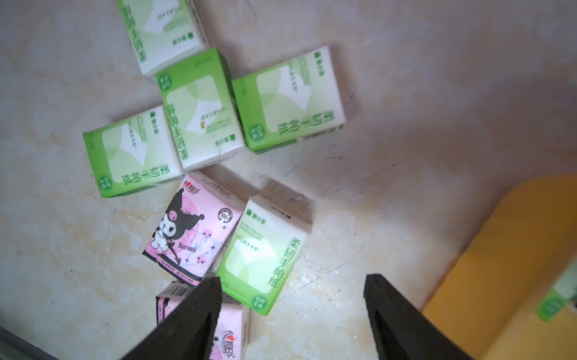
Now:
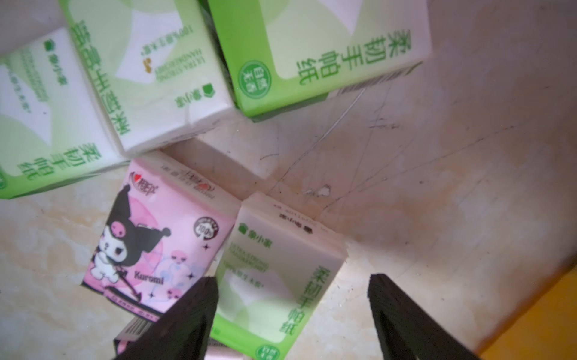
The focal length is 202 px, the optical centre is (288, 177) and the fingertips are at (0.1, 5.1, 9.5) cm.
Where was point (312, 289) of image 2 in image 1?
[289, 252]
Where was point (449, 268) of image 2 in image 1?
[385, 253]
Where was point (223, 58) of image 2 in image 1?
[241, 122]
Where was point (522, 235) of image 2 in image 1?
[430, 228]
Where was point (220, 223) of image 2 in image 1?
[234, 212]
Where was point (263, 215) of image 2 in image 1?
[261, 205]
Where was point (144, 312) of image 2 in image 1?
[180, 272]
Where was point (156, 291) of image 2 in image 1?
[190, 257]
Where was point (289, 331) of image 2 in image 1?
[274, 284]
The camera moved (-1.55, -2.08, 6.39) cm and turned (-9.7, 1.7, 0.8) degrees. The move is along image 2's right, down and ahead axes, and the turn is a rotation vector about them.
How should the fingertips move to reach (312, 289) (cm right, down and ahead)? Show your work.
Match in image 1: (289, 252)
Lens distortion: small
With the camera's turn undone = (289, 252) rotated by (9.7, -1.7, -0.8) degrees = (284, 215)
Shift in y = 215 - 289 = -74 px
Pixels from centre = 215 - 177 = 38 px
Depth = (focal length * move down - pixels from centre * move ahead) / shift = (202 * (-2.08) - 38 * 6.39) / (-74) = (-420.16 - 242.82) / (-74) = -662.98 / (-74) = 9.0 cm
Right of the camera: about 1.1 cm
Down from the camera: about 4.6 cm
Offset = (right, down, depth) - fingertips = (1.1, 4.6, 9.0) - (0.1, 5.1, 9.5) = (1.0, -0.5, -0.5) cm
Is that point where the fingertips would close? yes
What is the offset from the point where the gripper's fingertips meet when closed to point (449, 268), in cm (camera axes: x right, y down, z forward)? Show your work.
Match in image 1: (385, 253)
Lens distortion: small
With the camera's turn undone = (385, 253) rotated by (9.7, -1.7, -0.8) degrees = (374, 214)
Shift in x = 374 - 449 = -75 px
Pixels from centre = 374 - 288 = 86 px
Depth = (focal length * move right - pixels from centre * move ahead) / shift = (202 * (-1.55) - 86 * 6.39) / (-75) = (-313.1 - 549.54) / (-75) = -862.64 / (-75) = 11.5 cm
Right of the camera: about 9.2 cm
Down from the camera: about 4.9 cm
Offset = (right, down, depth) - fingertips = (9.2, 4.9, 11.5) - (0.1, 5.1, 9.5) = (9.1, -0.2, 2.0) cm
Is that point where the fingertips would close? no
